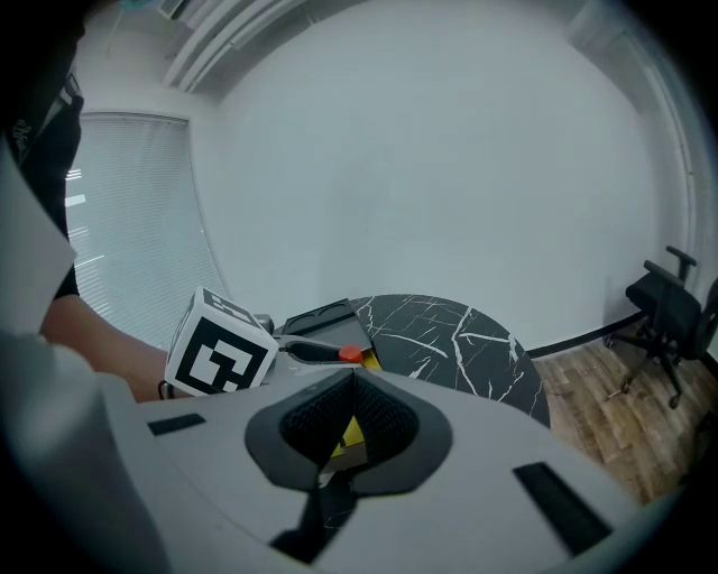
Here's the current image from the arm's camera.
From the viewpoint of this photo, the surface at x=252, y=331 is 11 cm away.
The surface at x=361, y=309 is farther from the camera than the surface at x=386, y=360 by 28 cm.
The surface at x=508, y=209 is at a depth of 61 cm.
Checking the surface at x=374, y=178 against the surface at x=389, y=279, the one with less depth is the surface at x=374, y=178.
